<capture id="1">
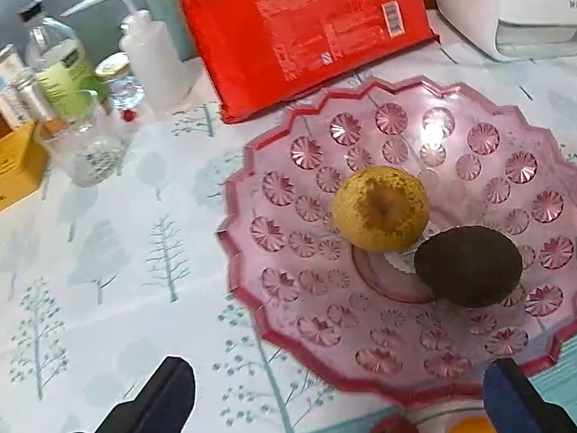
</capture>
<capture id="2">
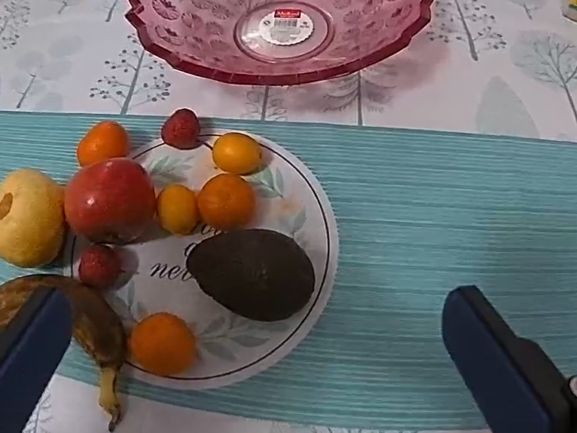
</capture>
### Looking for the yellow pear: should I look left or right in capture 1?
right

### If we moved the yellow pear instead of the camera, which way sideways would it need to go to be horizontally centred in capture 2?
right

